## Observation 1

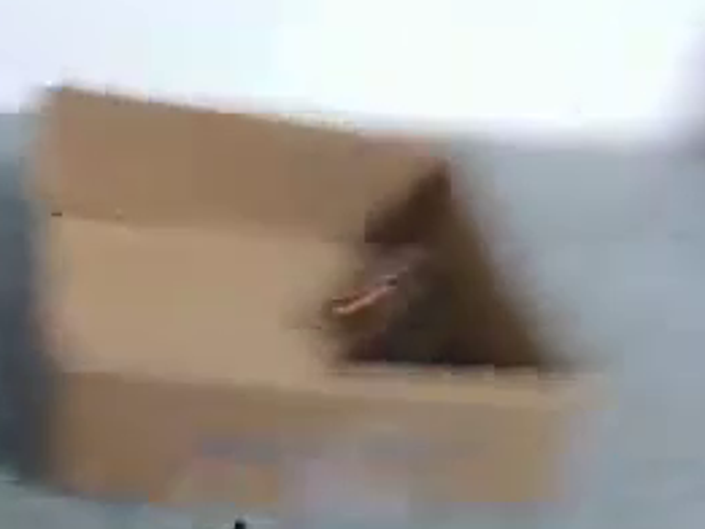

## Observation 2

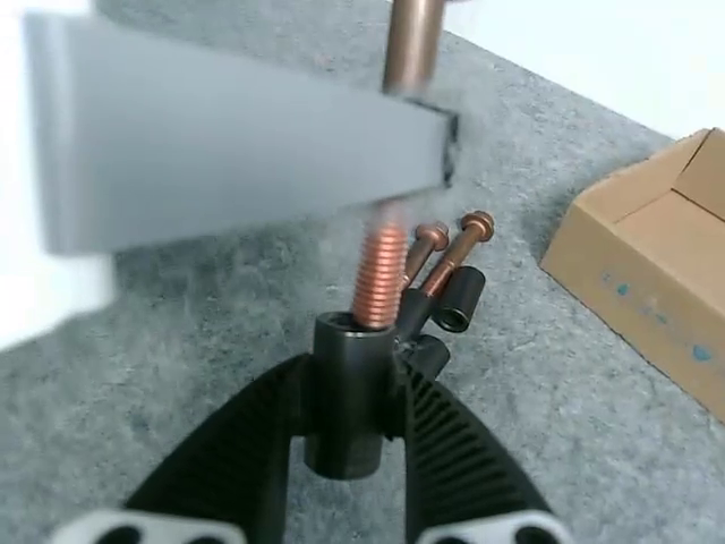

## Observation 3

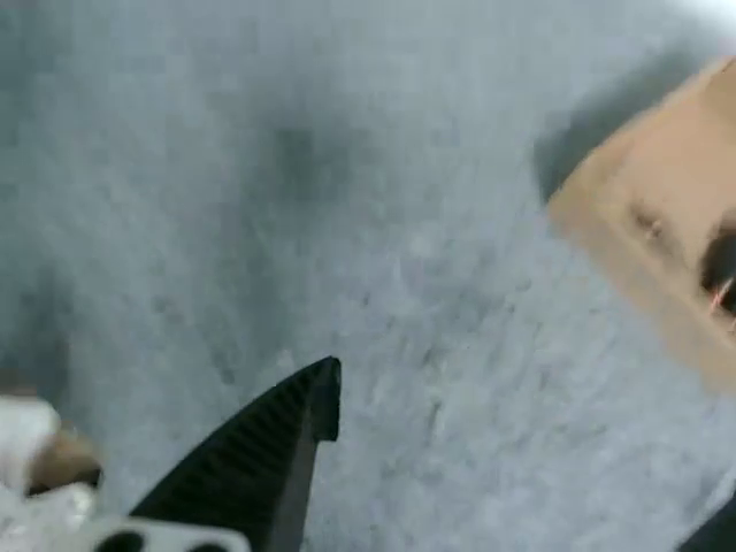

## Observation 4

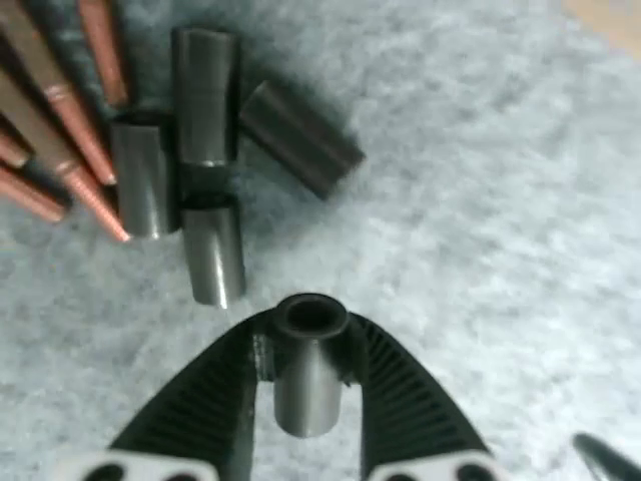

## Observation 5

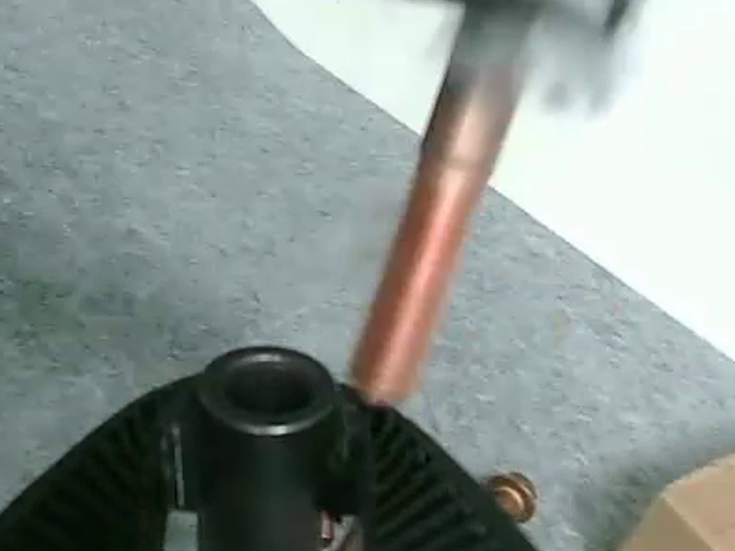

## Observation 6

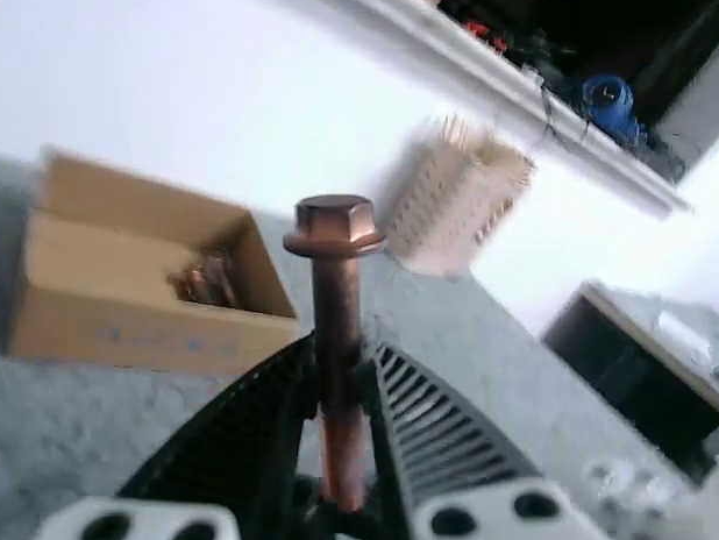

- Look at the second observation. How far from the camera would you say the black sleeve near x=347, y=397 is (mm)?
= 114
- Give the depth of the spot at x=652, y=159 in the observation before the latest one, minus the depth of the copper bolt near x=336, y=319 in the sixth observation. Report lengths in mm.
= 389
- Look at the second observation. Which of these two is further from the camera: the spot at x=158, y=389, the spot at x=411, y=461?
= spot at x=158, y=389
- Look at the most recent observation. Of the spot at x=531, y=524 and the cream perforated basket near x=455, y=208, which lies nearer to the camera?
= spot at x=531, y=524
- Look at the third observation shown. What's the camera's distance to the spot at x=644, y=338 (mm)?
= 307
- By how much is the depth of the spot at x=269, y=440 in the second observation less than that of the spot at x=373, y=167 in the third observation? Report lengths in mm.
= 242
